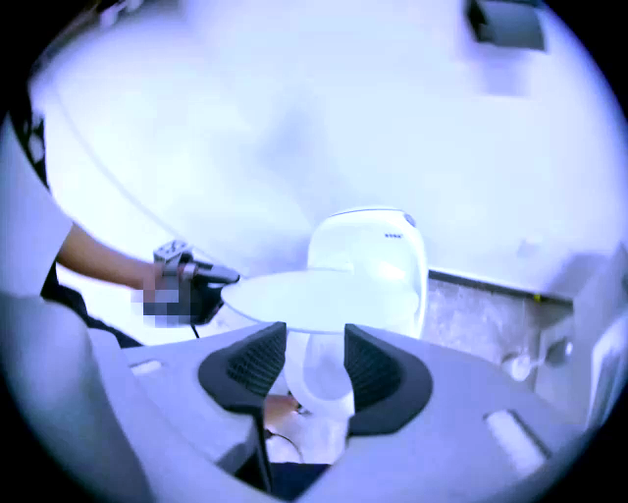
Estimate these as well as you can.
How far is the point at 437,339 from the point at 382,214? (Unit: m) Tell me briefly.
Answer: Roughly 0.669 metres in a straight line.
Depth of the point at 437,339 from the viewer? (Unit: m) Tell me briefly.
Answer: It's roughly 0.525 metres from the lens.
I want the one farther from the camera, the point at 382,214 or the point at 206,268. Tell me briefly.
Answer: Looks like the point at 382,214.
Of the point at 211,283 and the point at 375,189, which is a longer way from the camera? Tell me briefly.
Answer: Farther: the point at 375,189
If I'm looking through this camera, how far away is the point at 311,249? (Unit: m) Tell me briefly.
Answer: About 0.564 metres.
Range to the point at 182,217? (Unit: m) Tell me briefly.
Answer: Approximately 0.583 metres.
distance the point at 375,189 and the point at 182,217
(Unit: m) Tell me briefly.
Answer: I'd say 0.932 metres.
